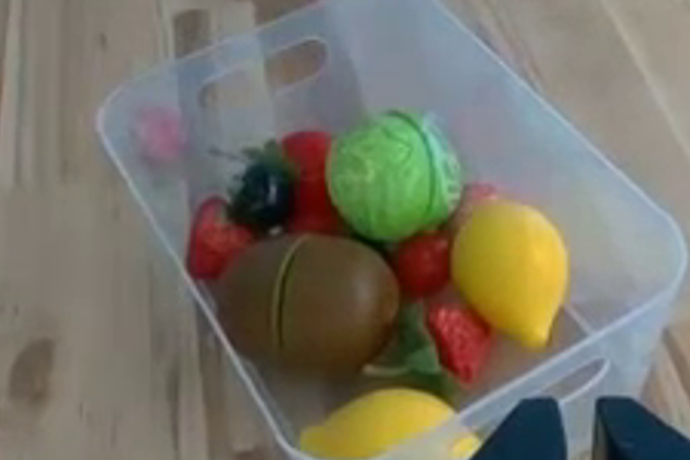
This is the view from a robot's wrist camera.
1. The produce at (305, 295): how wide?
4.7 cm.
2. How much jaw opening does the yellow lemon at (510, 249) require?
4.1 cm.
3. Range to the produce at (305, 295)?
35.2 cm.
